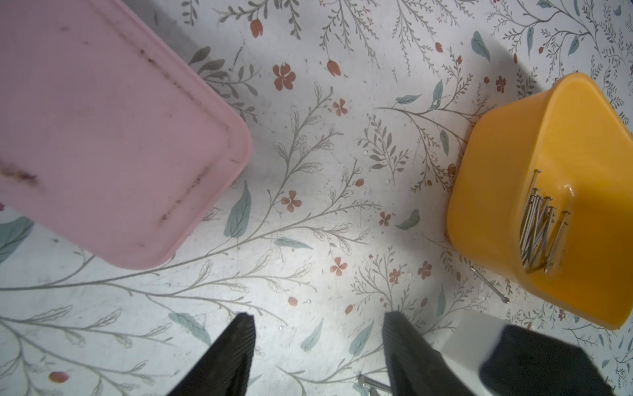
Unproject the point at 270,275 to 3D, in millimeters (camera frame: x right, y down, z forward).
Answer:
(-32, 51, 155)

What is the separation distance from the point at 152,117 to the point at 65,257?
0.086 metres

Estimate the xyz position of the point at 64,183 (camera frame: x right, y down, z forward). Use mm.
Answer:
(-103, -5, 91)

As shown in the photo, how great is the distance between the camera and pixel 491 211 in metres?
0.167

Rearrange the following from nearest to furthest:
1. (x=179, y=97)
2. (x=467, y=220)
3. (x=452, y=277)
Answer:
(x=179, y=97) < (x=467, y=220) < (x=452, y=277)

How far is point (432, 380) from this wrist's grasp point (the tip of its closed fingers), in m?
0.047

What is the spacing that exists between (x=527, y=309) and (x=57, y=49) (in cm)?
45.4

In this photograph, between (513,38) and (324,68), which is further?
(513,38)

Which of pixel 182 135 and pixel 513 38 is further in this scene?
pixel 513 38

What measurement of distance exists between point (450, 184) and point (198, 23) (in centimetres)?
23.3

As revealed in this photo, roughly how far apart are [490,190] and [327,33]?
6.52 inches

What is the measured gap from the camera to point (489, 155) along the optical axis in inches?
7.21

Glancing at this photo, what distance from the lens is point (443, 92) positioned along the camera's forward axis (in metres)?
0.205

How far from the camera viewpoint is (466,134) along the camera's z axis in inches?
8.63

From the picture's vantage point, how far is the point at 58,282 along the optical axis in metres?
0.114

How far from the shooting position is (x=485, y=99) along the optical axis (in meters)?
0.226

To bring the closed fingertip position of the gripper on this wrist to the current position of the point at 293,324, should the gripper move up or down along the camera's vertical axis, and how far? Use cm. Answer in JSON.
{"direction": "down", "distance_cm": 3.7}

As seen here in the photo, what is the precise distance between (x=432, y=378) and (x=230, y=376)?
0.201ft

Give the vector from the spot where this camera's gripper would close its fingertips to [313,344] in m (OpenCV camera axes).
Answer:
(-0.002, 0.055, 0.075)

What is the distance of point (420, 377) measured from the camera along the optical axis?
0.063m

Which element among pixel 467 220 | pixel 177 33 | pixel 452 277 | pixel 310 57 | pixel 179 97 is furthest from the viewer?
pixel 452 277

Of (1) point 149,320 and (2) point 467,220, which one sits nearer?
(1) point 149,320

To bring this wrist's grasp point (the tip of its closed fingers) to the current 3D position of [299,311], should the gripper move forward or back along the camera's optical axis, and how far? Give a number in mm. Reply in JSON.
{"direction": "forward", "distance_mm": 70}

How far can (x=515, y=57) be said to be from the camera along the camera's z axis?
240 millimetres

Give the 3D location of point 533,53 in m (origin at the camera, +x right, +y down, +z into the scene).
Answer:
(0.247, -0.153, 0.251)

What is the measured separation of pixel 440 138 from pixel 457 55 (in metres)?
0.076

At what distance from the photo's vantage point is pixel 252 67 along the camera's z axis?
14.3 centimetres
